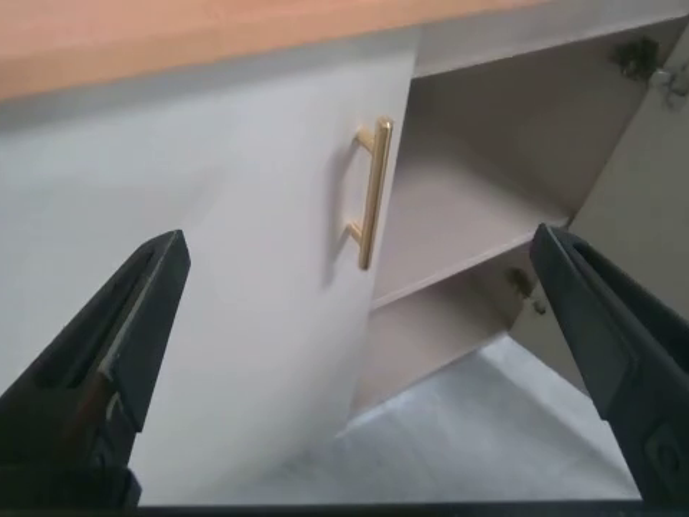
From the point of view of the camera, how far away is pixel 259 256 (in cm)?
37.4

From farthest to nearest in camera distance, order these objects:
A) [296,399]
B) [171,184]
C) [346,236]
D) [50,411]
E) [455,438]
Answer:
1. [455,438]
2. [296,399]
3. [346,236]
4. [171,184]
5. [50,411]

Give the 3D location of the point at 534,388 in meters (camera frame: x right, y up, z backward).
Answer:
(0.378, -0.258, -0.938)

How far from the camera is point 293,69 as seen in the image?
29.4 cm

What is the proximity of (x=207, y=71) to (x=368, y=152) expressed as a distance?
144 millimetres

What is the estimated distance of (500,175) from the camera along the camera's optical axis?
767 mm

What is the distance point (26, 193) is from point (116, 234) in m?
0.06

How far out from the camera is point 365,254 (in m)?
0.43

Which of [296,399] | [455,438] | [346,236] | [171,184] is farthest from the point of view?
[455,438]

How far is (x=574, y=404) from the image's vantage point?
0.93m

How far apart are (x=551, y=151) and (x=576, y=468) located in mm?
557

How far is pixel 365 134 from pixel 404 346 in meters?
0.56

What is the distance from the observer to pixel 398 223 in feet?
2.17

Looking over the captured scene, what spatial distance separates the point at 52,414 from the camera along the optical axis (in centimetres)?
7.1

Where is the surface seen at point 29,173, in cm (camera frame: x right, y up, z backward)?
(-17.0, 4.6, -24.5)

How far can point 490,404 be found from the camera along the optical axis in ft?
2.97

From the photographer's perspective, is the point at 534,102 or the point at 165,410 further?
the point at 534,102

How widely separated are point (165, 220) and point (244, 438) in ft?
1.20

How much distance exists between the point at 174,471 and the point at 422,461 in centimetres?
44.7

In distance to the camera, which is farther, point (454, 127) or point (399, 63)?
point (454, 127)

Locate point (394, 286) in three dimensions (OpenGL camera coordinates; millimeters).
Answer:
(60, -34, -576)

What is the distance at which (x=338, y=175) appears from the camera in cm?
37.0

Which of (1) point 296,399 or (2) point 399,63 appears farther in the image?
(1) point 296,399
